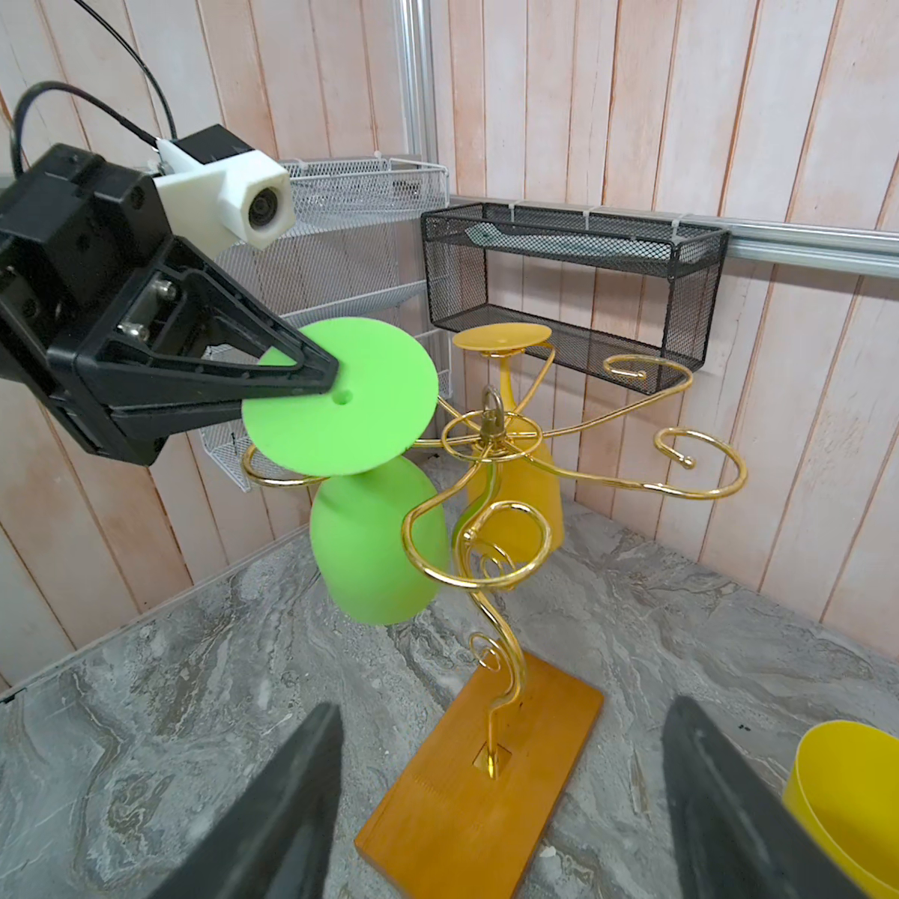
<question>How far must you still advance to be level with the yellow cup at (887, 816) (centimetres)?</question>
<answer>11.6 centimetres more.</answer>
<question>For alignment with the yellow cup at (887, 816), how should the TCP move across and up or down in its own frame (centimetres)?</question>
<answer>The gripper should go 23.1 centimetres to the right and 23.3 centimetres down.</answer>
